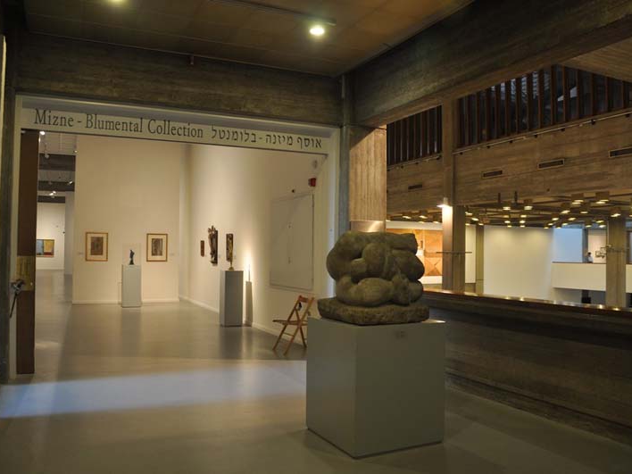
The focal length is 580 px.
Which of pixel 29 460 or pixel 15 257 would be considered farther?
pixel 15 257

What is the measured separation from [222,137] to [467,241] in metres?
11.0

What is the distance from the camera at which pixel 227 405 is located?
5.43m

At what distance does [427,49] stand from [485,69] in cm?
98

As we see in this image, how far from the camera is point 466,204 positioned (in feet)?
40.5

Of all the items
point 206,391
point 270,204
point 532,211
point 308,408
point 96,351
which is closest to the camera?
point 308,408

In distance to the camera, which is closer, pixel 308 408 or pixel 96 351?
pixel 308 408

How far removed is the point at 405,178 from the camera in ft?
46.4

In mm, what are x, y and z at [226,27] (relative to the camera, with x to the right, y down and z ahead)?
(-932, -2179, 6057)

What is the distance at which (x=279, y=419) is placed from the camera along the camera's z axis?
16.3 feet

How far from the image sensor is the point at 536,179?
1061 centimetres

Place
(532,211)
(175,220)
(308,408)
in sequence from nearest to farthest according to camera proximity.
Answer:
(308,408)
(532,211)
(175,220)

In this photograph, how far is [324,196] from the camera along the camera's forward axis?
795 centimetres

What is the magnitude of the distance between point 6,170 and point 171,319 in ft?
22.6

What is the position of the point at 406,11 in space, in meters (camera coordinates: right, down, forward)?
(0.87, -2.17, 5.59)

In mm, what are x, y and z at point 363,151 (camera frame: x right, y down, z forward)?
(622, -1116, 7572)

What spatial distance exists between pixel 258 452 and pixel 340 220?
3.90m

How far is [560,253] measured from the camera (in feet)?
63.8

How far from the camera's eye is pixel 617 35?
428 centimetres

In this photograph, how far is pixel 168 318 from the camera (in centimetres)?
1268

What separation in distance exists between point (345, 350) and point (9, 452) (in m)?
2.44

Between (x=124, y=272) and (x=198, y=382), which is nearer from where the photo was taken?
(x=198, y=382)

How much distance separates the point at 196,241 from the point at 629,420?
1397 cm
